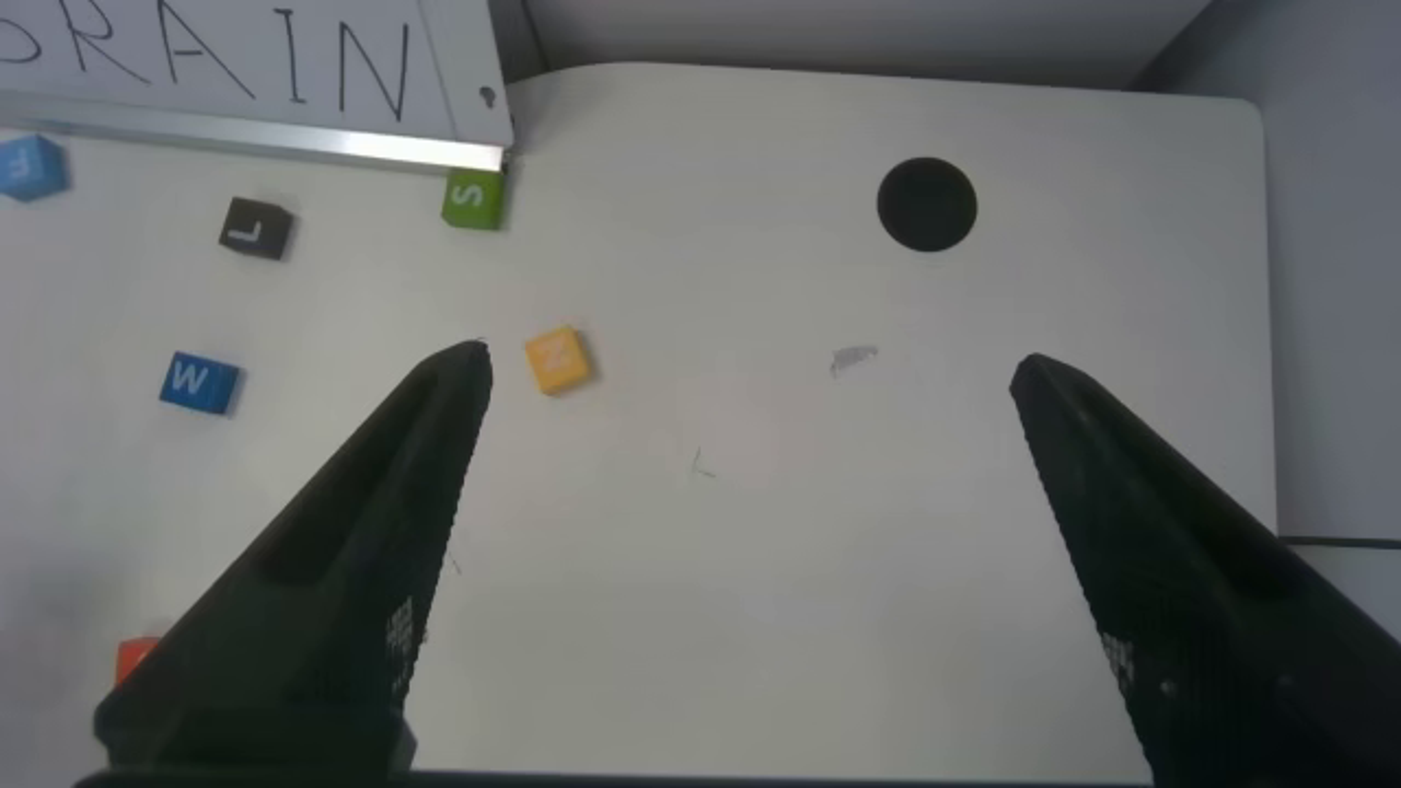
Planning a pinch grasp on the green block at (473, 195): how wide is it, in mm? 33
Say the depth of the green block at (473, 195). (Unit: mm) 408
